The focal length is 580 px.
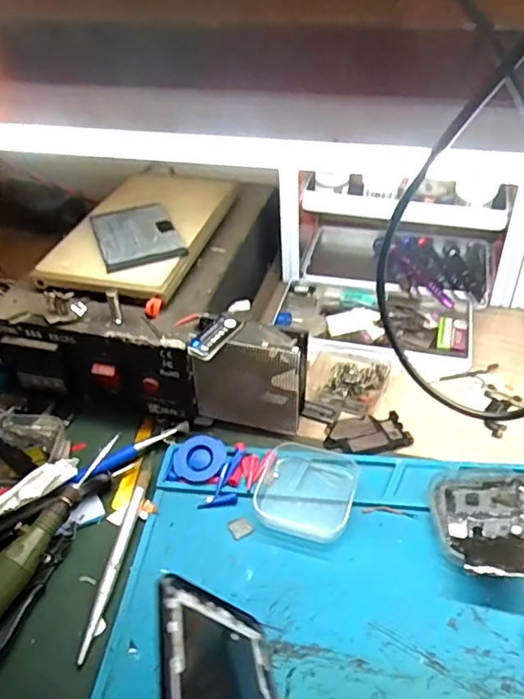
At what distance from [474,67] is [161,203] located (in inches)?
13.35

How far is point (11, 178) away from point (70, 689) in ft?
1.340

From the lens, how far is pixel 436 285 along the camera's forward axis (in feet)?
1.825

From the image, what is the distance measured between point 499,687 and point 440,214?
0.366 m

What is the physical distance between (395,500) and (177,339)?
0.187 m

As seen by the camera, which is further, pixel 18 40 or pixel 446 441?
pixel 446 441

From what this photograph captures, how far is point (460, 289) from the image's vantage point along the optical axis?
55.1 centimetres

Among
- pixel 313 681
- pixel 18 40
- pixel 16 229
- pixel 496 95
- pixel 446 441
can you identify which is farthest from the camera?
pixel 16 229

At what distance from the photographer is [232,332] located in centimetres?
40.1

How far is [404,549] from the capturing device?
0.366m

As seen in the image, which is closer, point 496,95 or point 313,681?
point 496,95

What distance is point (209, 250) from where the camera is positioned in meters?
0.490

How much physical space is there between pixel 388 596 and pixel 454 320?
10.86 inches

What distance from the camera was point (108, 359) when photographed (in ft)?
1.394

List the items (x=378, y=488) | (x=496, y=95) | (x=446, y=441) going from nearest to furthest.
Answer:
(x=496, y=95) → (x=378, y=488) → (x=446, y=441)

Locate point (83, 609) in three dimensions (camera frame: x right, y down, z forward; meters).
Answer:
(-0.110, 0.160, 0.351)

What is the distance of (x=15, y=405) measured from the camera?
1.582ft

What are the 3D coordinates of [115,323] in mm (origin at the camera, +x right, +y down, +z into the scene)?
(-108, -19, 422)

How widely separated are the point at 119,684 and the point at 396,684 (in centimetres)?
15.2

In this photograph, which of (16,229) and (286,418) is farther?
(16,229)

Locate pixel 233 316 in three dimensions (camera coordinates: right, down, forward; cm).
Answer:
(-2.1, -2.4, 41.6)

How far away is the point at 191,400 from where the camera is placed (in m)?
0.439

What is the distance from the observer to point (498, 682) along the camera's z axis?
0.305 m
